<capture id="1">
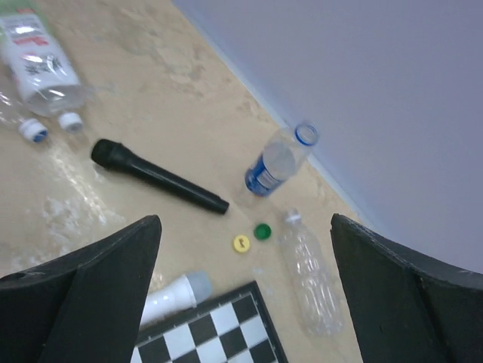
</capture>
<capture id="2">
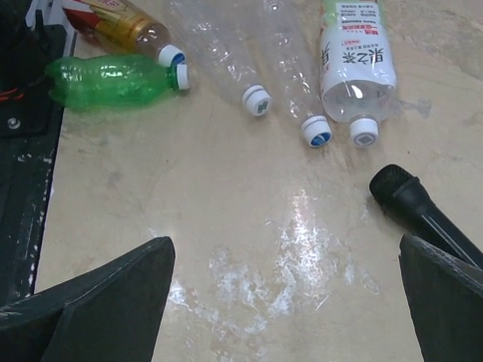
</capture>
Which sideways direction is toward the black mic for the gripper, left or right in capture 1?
Left
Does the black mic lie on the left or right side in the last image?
Right
